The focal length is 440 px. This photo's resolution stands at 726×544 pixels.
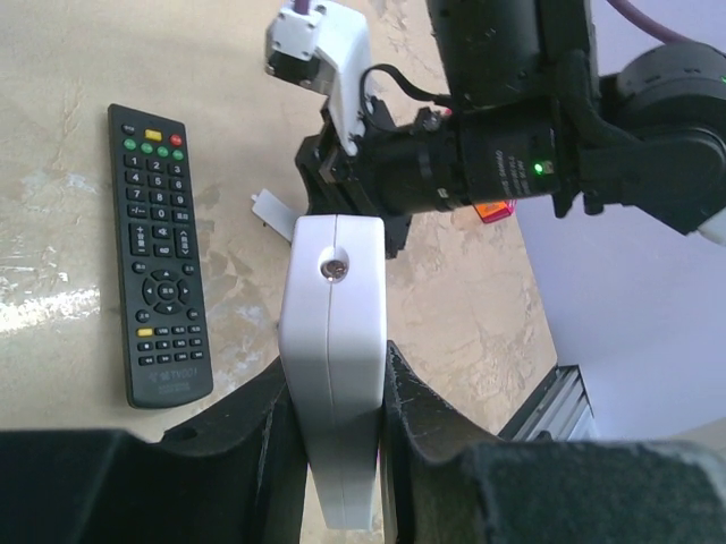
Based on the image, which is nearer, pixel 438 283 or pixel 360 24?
pixel 360 24

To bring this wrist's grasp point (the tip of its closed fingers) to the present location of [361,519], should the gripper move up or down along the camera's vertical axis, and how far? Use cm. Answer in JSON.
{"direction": "down", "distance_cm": 6.6}

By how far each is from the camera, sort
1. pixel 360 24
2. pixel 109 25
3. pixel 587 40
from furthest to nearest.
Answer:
pixel 109 25, pixel 360 24, pixel 587 40

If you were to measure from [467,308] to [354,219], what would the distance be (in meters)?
0.48

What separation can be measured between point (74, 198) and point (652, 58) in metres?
0.32

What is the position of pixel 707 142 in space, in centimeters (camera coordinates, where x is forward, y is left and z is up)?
(17.8, -13.8, 5.4)

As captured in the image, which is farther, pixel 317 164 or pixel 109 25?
pixel 109 25

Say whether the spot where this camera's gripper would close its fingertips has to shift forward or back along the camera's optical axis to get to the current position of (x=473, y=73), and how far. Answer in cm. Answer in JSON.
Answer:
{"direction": "forward", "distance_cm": 6.1}

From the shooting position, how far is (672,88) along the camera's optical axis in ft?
0.61

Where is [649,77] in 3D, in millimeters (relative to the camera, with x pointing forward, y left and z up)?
(200, -128, 91)

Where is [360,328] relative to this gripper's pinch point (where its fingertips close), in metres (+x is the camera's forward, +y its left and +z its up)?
(-0.069, -0.006, 0.015)

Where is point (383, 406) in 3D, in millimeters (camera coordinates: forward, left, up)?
(93, -3, -28)

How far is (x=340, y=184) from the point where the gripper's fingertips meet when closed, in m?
0.14

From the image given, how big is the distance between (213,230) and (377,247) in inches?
9.94

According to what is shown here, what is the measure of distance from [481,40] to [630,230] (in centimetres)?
58.1

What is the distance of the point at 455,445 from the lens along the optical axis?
67 millimetres

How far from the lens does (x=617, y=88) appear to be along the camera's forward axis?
0.22 metres

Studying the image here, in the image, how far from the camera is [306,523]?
0.32 meters

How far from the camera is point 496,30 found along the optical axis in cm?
19.3

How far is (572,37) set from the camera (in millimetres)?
192

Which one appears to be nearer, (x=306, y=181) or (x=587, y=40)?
(x=587, y=40)

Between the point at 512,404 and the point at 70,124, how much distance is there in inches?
21.87

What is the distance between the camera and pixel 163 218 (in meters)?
0.27

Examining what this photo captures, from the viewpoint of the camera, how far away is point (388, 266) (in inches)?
17.76

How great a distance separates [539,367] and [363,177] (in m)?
0.53

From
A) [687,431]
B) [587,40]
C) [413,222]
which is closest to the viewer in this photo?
[587,40]

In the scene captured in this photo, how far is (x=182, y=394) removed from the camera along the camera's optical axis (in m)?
0.25
